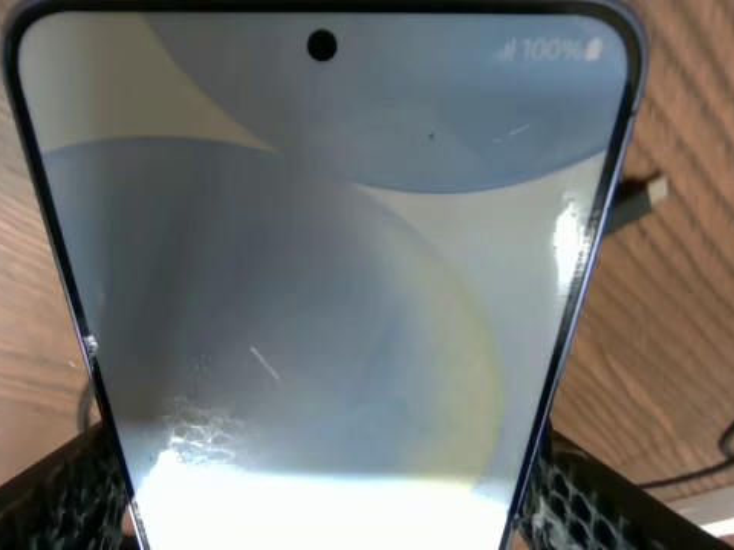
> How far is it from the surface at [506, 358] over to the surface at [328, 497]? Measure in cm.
4.2
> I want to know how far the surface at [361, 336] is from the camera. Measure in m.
0.075
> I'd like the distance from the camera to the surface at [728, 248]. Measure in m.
0.186
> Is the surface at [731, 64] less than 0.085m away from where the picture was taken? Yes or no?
No.
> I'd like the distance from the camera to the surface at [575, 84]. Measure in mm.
60
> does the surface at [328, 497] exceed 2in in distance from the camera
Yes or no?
Yes.
